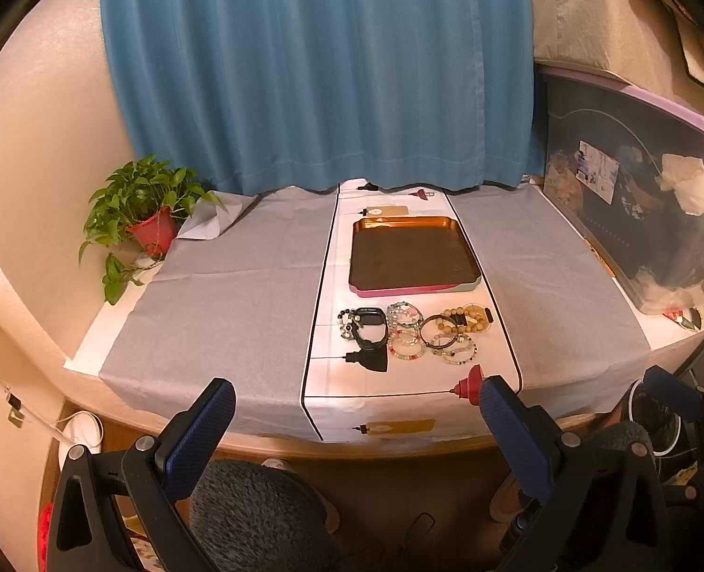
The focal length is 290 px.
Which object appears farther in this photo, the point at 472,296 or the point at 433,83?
the point at 433,83

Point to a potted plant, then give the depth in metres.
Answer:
(145, 212), 0.652 metres

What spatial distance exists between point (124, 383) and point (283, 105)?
817mm

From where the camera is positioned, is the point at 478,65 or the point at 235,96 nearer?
the point at 478,65

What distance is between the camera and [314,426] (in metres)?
0.429

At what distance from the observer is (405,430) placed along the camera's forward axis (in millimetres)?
437

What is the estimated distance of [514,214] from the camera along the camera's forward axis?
0.691 metres

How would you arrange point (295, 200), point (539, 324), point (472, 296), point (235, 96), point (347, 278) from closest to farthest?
point (539, 324), point (472, 296), point (347, 278), point (235, 96), point (295, 200)

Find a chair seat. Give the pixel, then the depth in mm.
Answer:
[256,517], 248 mm

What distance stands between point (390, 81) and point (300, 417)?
2.525 feet

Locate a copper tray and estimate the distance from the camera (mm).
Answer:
(413, 258), 598 mm

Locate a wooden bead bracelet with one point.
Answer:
(471, 318)

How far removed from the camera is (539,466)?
2.27 inches

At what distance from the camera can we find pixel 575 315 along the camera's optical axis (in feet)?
1.396

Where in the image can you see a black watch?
(369, 327)

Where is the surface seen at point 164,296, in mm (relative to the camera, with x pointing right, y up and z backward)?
(-468, -22, -612)

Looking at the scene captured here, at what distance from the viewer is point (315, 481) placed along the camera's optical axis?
2.378 ft

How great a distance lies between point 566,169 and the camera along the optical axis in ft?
2.002

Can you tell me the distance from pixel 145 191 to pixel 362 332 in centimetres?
68.7

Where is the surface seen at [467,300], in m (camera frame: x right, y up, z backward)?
(0.208, -0.025, -0.495)

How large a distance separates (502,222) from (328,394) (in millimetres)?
598

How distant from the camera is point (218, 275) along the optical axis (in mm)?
637
